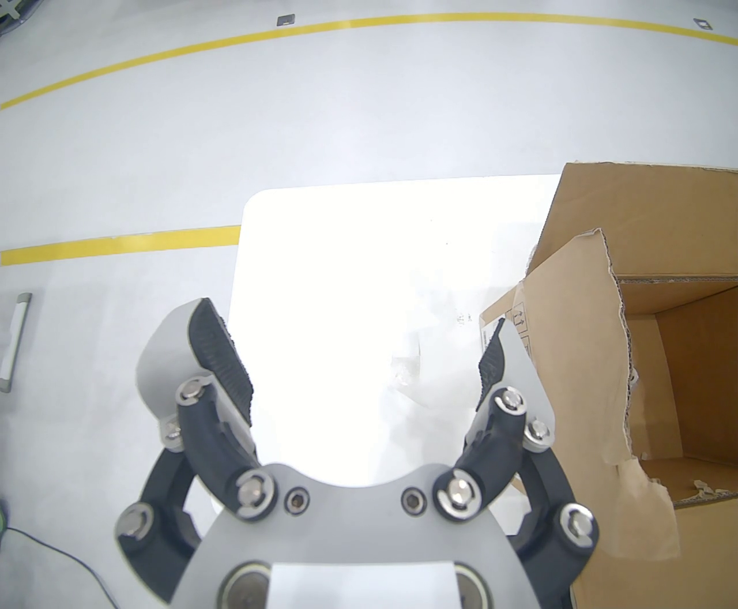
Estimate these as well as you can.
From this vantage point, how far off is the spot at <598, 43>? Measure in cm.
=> 141.4 cm
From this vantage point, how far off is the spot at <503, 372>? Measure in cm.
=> 9.6 cm
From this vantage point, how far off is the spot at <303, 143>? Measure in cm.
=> 134.6 cm
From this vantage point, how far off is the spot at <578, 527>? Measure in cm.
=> 6.1 cm
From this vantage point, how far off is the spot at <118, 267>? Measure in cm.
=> 125.5 cm
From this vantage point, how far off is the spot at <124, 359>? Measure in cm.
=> 113.2 cm
